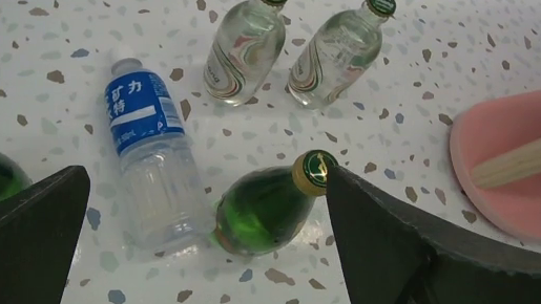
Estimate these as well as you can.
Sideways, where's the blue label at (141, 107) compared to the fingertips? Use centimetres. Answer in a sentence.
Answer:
To be in line with the blue label at (141, 107), the fingertips should slide 7.1 centimetres to the left.
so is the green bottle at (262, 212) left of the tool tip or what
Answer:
No.
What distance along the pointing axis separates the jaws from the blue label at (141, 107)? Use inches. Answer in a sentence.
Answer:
In the pointing direction, the distance still to close between the jaws and the blue label at (141, 107) is 6.7 inches.
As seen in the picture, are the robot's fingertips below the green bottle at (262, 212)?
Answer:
No.
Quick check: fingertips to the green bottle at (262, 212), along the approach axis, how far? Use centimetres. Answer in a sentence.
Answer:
In the gripper's forward direction, the gap from the tips to the green bottle at (262, 212) measures 6.2 centimetres.
